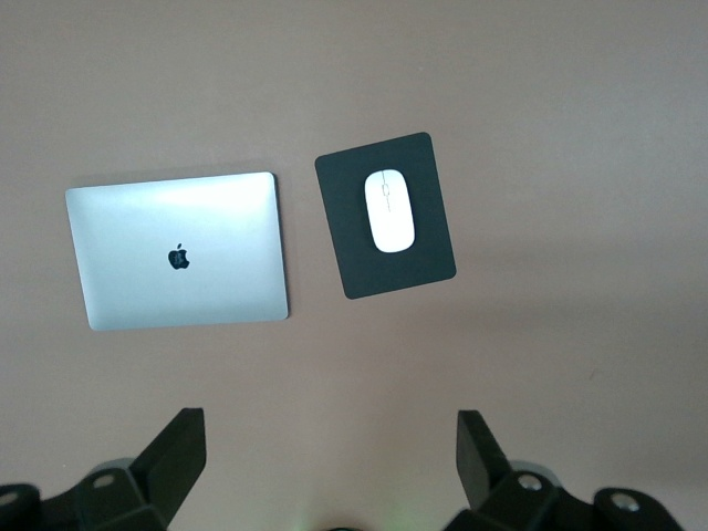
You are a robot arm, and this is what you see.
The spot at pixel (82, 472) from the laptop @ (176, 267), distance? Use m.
0.383

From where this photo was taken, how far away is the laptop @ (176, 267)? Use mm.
618

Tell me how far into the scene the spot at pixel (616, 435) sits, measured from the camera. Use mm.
647

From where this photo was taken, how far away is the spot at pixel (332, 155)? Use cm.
59.3

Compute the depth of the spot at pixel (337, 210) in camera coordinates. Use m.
0.605

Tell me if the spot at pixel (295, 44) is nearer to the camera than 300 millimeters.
No.

